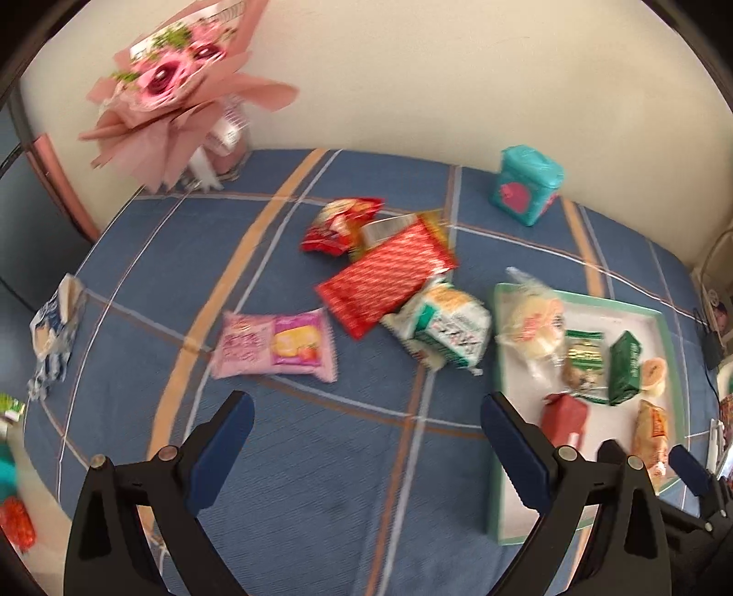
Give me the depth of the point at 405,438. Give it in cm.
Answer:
About 21 cm.
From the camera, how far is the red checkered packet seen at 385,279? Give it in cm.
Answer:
About 25 cm.
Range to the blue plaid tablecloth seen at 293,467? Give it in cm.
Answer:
About 20 cm.
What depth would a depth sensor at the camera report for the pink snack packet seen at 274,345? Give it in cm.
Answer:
About 22 cm.
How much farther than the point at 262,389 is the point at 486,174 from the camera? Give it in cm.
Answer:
About 15 cm.
